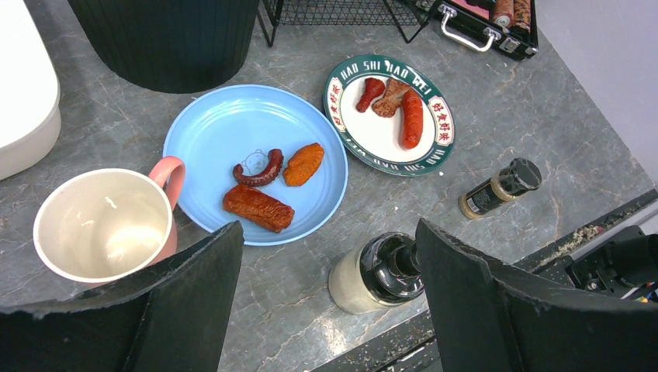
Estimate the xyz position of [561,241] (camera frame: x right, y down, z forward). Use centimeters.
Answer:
(34.1, 8.1, 50.1)

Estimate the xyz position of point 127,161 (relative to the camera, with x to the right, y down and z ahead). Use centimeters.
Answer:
(-21.7, -2.7, 34.9)

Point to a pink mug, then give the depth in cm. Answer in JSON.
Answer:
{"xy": [104, 225], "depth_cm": 28.0}

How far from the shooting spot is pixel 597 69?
2.291 feet

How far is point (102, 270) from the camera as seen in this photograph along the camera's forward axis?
0.933 feet

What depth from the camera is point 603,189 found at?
0.580 m

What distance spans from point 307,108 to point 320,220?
0.146 metres

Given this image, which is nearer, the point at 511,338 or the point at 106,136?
the point at 511,338

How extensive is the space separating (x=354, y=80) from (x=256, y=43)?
0.482ft

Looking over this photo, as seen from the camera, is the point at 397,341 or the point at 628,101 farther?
the point at 628,101

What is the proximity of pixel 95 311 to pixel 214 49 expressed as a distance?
0.364m

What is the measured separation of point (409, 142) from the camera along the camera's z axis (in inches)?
17.60

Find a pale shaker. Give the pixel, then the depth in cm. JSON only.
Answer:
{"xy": [373, 275], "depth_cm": 27.3}

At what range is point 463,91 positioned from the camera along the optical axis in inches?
22.36

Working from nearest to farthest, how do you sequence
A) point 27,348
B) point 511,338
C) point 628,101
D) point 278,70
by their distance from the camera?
1. point 27,348
2. point 511,338
3. point 278,70
4. point 628,101

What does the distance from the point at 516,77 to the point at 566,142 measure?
15.2cm

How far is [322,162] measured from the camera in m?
0.415

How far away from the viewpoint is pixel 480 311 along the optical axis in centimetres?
8.5

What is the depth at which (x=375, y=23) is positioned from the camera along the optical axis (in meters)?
0.567
